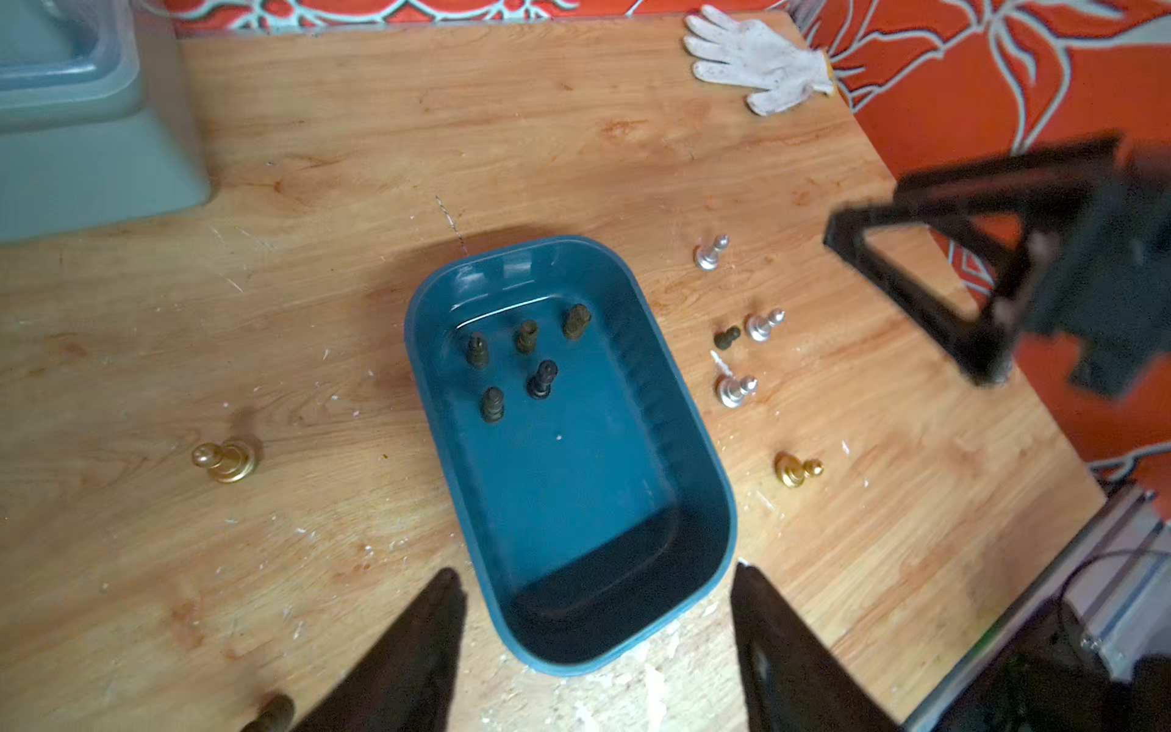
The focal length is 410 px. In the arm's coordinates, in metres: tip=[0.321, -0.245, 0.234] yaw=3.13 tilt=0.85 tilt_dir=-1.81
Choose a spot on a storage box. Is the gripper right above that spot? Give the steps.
Storage box: at (570, 494)
Where the gripper would land: (517, 540)
Gap right in the image ≈ 0.038 m
Gap up in the image ≈ 0.028 m
Image right, in the arm's axes = (cos(yaw), sin(yaw)) = (cos(3.13), sin(3.13)) = (-1.000, 0.012)
Image up, in the arm's axes = (-sin(yaw), cos(yaw)) = (-0.012, -1.000)
Move = gap right · image right + gap up · image up = 0.038 · (-1.000, 0.012) + 0.028 · (-0.012, -1.000) = (-0.038, -0.028) m
New position = tip + move = (0.321, -0.245) + (-0.038, -0.028) = (0.283, -0.273) m
Distance to move = √((-0.038)² + (-0.028)²) = 0.047 m
Lined up (within 0.02 m)? 0.047 ≥ 0.02, so no
